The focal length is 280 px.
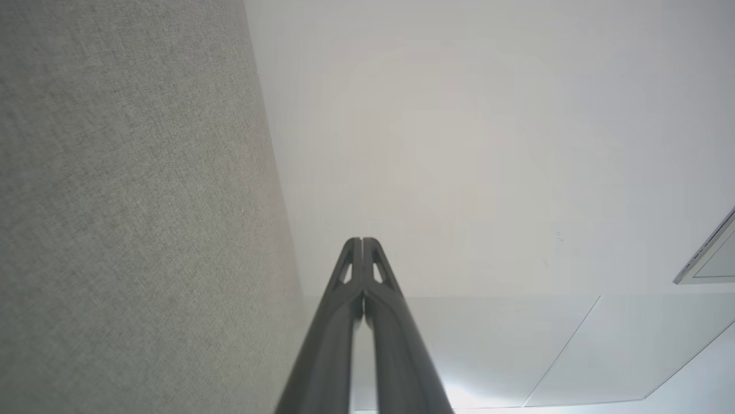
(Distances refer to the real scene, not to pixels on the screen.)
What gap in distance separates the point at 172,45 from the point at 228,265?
17.8 centimetres

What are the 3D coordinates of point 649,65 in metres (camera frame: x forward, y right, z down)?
(0.406, 0.431, -0.202)

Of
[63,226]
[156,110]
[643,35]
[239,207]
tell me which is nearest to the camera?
[63,226]

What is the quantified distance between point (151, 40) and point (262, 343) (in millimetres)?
313

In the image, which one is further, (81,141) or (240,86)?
(240,86)

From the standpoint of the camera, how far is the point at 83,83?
0.127 m

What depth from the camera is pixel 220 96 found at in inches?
9.69

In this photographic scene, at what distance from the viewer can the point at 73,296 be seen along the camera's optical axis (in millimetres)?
124

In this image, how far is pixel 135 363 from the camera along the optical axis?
0.514ft

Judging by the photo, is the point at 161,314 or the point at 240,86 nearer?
the point at 161,314

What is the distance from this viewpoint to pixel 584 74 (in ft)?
1.410

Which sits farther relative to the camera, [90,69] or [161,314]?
[161,314]

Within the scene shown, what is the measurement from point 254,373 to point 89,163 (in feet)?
0.904

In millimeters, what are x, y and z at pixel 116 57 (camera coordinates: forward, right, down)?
(144, -134, -75)

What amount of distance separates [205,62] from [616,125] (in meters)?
0.609

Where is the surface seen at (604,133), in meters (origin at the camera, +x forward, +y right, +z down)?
(0.478, 0.415, -0.112)

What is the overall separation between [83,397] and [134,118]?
14.7 centimetres

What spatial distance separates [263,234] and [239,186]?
0.079 meters

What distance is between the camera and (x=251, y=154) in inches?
12.12

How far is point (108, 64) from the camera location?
14.0 centimetres

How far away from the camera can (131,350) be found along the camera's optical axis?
15.4 centimetres

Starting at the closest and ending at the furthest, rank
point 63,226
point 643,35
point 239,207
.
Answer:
1. point 63,226
2. point 239,207
3. point 643,35

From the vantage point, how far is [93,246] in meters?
0.133
